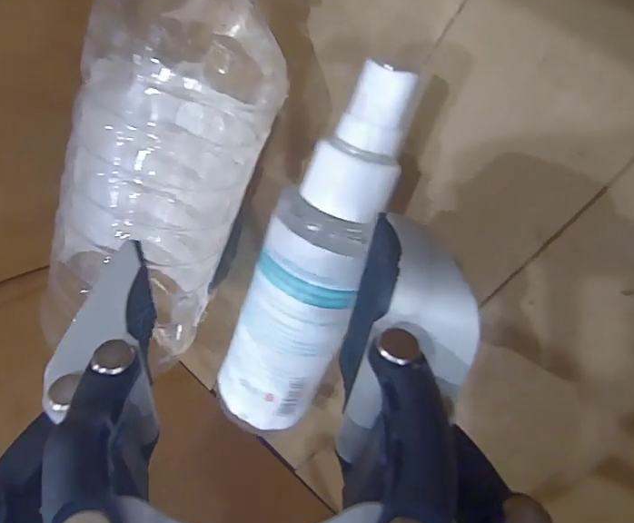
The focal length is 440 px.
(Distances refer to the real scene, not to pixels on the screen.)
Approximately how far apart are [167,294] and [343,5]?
0.117 metres

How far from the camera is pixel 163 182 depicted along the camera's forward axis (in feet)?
0.462

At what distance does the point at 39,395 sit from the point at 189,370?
7.5cm

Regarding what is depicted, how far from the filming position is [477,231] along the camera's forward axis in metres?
0.139

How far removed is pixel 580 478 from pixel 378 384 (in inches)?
4.34

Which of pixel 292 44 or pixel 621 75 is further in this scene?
pixel 292 44

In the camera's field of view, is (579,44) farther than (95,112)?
No

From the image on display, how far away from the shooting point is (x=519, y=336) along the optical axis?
14.4 cm

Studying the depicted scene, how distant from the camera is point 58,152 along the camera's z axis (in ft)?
0.563

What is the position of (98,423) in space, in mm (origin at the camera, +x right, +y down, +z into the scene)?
(-37, 28, 70)

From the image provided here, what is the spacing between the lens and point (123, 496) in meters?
0.063

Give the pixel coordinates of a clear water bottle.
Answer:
(164, 151)

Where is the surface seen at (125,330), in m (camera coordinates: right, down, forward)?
(-0.042, 0.015, 0.090)

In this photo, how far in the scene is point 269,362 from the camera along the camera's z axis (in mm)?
153

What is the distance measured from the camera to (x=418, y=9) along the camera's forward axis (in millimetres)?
124

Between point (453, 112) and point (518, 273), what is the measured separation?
52 mm

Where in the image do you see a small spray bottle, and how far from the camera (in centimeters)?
[309, 271], 13.4 centimeters

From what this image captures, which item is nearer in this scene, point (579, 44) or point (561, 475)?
point (579, 44)

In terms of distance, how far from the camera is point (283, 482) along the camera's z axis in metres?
0.208
